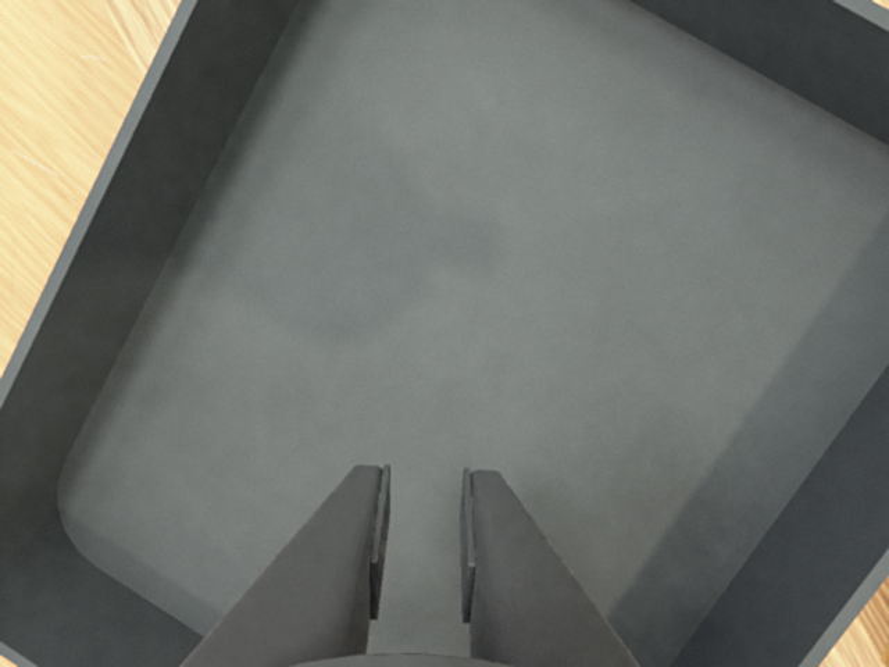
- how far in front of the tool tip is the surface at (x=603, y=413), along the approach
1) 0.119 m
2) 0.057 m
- 2
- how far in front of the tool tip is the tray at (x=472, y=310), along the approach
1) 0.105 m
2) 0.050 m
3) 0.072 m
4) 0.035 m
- 3
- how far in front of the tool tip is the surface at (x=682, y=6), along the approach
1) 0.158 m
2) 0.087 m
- 2
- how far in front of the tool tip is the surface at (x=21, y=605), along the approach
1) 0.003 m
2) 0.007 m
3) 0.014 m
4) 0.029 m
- 4
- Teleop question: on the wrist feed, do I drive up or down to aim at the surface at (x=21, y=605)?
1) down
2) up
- 1
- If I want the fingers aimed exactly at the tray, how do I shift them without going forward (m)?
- right: 0.012 m / up: 0.007 m
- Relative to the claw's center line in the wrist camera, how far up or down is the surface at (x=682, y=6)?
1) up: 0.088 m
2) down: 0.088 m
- 1
